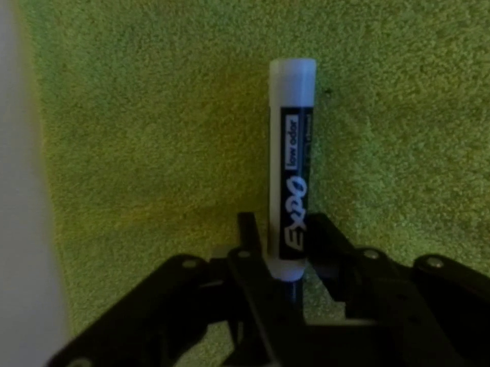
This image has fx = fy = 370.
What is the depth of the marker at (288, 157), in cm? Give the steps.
Real size ≈ 9.5 cm
Edges: (283, 282), (293, 58)
Apparent size = √((293 - 283)² + (282 - 58)²) = 224 px
Distance = focal length × real size / apparent size = 370 × 9.5 / 224 = 15.7 cm
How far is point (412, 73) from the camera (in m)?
0.147
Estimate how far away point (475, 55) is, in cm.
14.0
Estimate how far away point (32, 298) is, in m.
0.240
